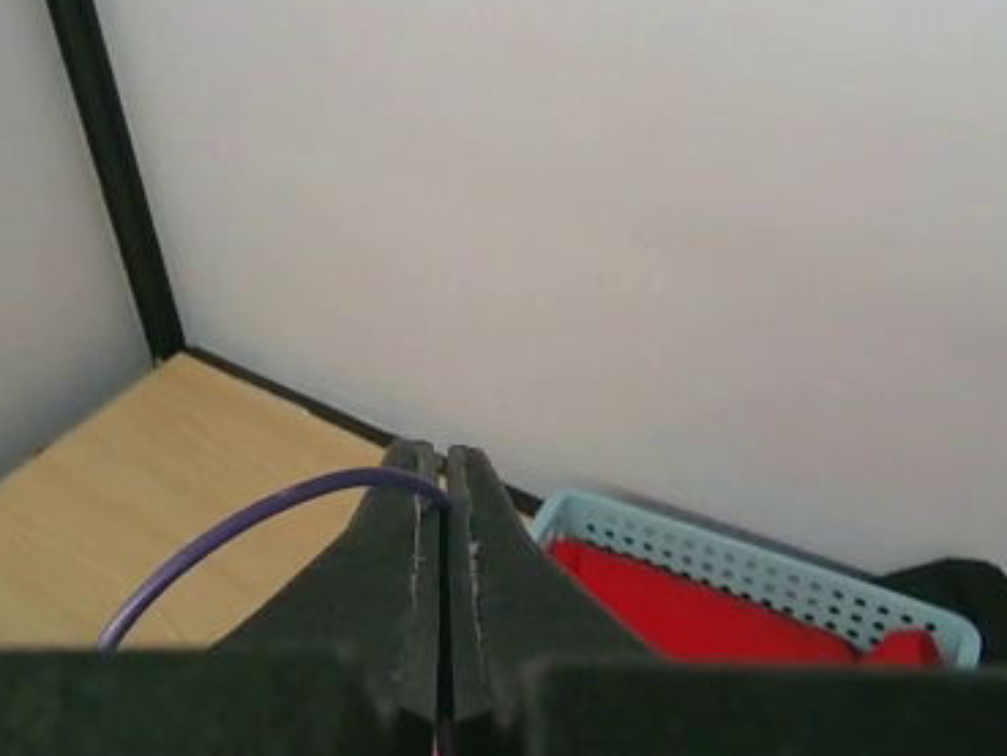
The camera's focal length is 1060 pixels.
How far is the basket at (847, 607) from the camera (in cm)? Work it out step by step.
Real size ≈ 30.0 cm
Edge pixels: (541, 508), (977, 650)
Size in the image = √((977 - 541)² + (650 - 508)²) = 459 px
Distance = focal length × real size / size in the image = 1060 × 30.0 / 459 = 69.3 cm
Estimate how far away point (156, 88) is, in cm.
90.0
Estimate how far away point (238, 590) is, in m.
0.831
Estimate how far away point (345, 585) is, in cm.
9.1
